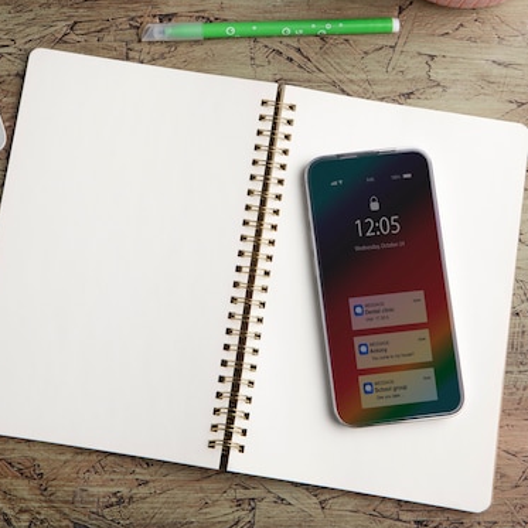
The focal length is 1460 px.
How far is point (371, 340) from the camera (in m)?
0.800
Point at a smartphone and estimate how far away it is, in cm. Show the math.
Location: (382, 286)
Opposite edges: (365, 153), (402, 419)
Size in the image = √((402 − 365)² + (419 − 153)²) = 269 px
True size ≈ 14.8 cm
Depth = focal length × true size / size in the image = 1460 × 14.8 / 269 = 80.3 cm
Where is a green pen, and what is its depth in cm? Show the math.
Location: (268, 29)
Opposite edges: (143, 31), (398, 23)
Size in the image = √((398 − 143)² + (31 − 23)²) = 255 px
True size ≈ 14.3 cm
Depth = focal length × true size / size in the image = 1460 × 14.3 / 255 = 81.9 cm
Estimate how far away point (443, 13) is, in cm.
82.9
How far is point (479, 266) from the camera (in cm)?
81.2
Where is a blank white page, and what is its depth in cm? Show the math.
Location: (113, 258)
Opposite edges: (79, 445), (150, 68)
Size in the image = √((150 − 79)² + (445 − 68)²) = 384 px
True size ≈ 21.1 cm
Depth = focal length × true size / size in the image = 1460 × 21.1 / 384 = 80.2 cm
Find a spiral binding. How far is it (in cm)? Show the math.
Location: (251, 276)
Opposite edges: (222, 469), (279, 87)
Size in the image = √((279 − 222)² + (469 − 87)²) = 386 px
True size ≈ 21.3 cm
Depth = focal length × true size / size in the image = 1460 × 21.3 / 386 = 80.6 cm
